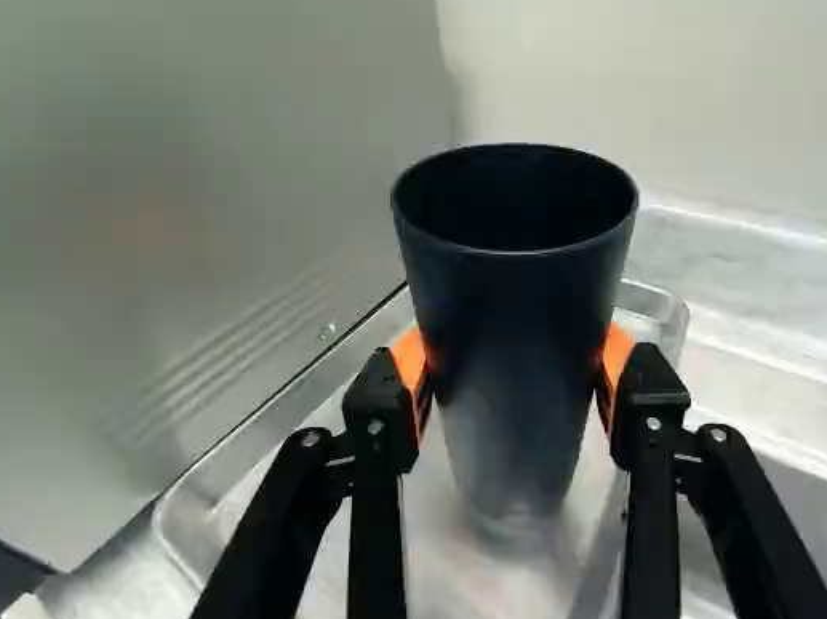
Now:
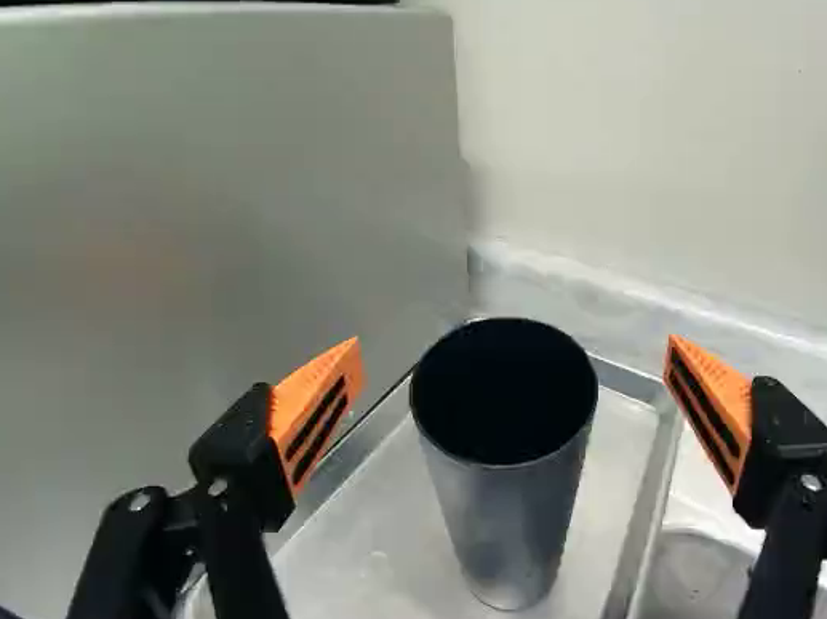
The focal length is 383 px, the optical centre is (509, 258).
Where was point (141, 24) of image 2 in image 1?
out of view
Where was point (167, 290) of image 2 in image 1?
[88, 143]
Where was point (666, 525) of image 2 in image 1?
hidden
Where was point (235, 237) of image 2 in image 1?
[169, 92]
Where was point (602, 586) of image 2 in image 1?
[604, 485]
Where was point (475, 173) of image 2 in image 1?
[460, 82]
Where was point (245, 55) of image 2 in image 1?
out of view
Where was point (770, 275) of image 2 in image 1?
[783, 168]
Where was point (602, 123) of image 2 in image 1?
[597, 3]
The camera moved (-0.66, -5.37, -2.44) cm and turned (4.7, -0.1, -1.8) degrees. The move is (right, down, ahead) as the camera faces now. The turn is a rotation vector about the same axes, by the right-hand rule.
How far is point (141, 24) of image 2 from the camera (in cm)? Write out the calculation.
Same point in image 1: out of view, so can't triangulate
Estimated depth ≈ 14.5 cm
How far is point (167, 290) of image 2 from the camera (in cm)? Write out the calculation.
Same point in image 1: (88, 143)
Lens distortion: too large to triangulate
Estimated depth ≈ 17.7 cm
